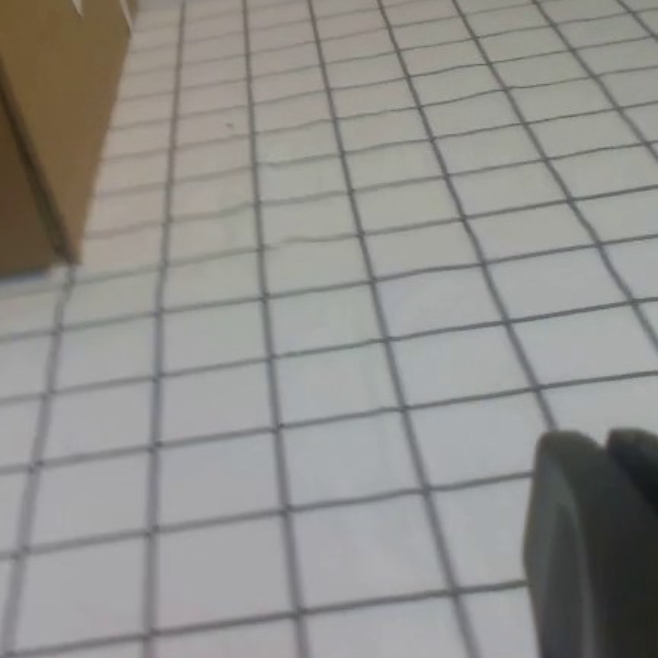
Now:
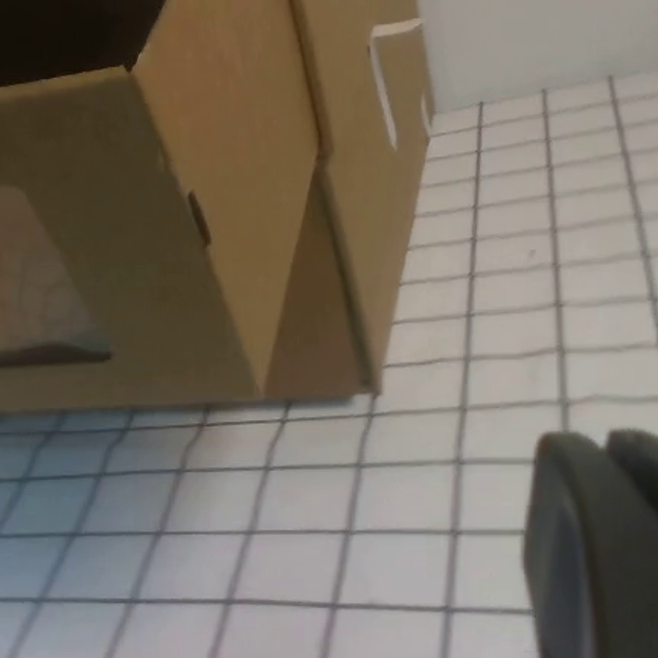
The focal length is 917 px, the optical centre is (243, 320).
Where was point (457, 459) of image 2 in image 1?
[158, 311]
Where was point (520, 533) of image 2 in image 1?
[221, 369]
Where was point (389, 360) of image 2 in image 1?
[89, 230]
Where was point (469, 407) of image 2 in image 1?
[170, 265]
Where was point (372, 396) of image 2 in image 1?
[71, 266]
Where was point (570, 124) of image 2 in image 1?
[267, 17]
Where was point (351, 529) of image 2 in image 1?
[51, 391]
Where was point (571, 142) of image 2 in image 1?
[269, 32]
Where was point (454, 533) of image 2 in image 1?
[158, 378]
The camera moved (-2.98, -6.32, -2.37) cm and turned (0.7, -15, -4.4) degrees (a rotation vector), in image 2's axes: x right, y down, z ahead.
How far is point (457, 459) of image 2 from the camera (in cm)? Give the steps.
Same point in image 1: (158, 311)
Lens distortion: small
With the camera's turn undone = (158, 311) rotated by (-0.7, 15, 4.4) degrees = (400, 325)
Parallax in y = 325 − 459 = -134 px
Pixels from centre = 325 − 320 = 5 px
Depth = (focal length × move down − pixels from centre × move ahead) / parallax = (917 × (-6.32) − 5 × (-2.37)) / (-134) = (-5795.44 − (-11.85)) / (-134) = -5783.59 / (-134) = 43.2 cm
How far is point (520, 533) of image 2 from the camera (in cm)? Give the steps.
Same point in image 1: (221, 369)
Lens distortion: small
With the camera's turn undone = (221, 369) rotated by (-0.7, 15, 4.4) degrees = (461, 389)
Parallax in y = 389 − 533 = -144 px
Pixels from centre = 389 − 320 = 69 px
Depth = (focal length × move down − pixels from centre × move ahead) / parallax = (917 × (-6.32) − 69 × (-2.37)) / (-144) = (-5795.44 − (-163.53)) / (-144) = -5631.91 / (-144) = 39.1 cm
